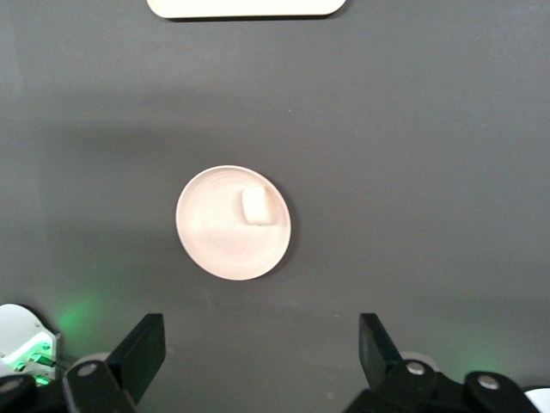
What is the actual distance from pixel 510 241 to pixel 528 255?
1.44 inches

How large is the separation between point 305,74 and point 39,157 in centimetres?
51.1

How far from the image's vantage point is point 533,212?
0.48m

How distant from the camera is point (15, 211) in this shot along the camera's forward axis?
654 millimetres

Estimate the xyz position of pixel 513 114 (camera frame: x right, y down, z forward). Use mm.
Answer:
(330, -131, 459)

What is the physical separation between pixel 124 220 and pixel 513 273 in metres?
0.66

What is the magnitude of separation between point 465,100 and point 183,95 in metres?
0.43

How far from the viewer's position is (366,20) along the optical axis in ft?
1.52

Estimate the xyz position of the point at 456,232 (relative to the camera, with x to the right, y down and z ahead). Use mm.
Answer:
(278, 39, 512)

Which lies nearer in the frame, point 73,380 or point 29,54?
point 73,380

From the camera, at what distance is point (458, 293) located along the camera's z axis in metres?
0.53

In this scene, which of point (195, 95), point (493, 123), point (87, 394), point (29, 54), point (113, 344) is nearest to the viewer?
point (87, 394)

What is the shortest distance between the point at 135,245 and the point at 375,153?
45.8 cm

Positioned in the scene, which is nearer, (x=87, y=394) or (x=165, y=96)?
(x=87, y=394)

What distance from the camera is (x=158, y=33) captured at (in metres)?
0.52

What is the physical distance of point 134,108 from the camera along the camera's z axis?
55.9 centimetres

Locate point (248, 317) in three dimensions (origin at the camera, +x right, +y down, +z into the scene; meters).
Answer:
(-0.053, 0.204, 0.615)

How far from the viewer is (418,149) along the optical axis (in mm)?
493

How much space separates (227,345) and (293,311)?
155 millimetres

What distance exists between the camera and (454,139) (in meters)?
0.48

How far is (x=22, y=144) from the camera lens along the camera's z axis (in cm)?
61.4

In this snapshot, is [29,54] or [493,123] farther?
[29,54]

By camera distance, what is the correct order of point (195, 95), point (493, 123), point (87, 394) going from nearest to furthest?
1. point (87, 394)
2. point (493, 123)
3. point (195, 95)
